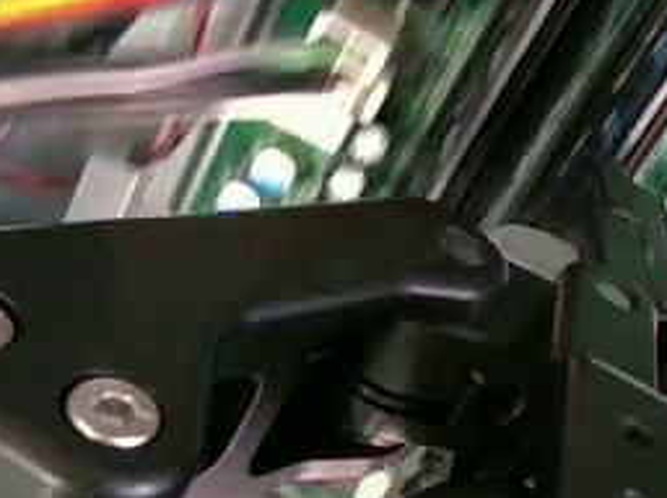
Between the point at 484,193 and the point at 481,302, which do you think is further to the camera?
the point at 484,193

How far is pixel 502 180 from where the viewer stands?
0.184 meters

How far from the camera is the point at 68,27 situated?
13.8 centimetres

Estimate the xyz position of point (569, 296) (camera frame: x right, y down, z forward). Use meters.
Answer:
(0.028, 0.006, 0.119)

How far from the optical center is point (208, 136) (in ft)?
0.671

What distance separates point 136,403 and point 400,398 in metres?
0.042

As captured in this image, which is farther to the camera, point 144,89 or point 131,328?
point 144,89

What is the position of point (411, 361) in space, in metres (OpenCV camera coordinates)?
(0.009, 0.012, 0.114)

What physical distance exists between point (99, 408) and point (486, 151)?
0.115 meters

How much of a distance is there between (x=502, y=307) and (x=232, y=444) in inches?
1.45

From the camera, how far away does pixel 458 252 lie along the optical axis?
12.2 centimetres

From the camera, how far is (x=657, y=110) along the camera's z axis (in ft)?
0.563

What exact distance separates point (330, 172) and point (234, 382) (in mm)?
89

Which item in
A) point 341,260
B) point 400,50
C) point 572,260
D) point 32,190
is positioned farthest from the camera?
point 32,190

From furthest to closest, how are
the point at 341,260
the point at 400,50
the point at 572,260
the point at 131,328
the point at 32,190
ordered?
the point at 32,190
the point at 400,50
the point at 572,260
the point at 341,260
the point at 131,328

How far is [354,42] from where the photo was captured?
0.525 feet

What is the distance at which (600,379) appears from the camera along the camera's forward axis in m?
0.098

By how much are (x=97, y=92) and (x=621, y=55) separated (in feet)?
0.279

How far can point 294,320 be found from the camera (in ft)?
0.327

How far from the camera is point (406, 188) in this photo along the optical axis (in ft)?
0.605

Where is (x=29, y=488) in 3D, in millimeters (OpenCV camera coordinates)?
(-20, 16, 72)

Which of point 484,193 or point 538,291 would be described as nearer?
point 538,291

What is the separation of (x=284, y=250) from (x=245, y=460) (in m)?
0.021
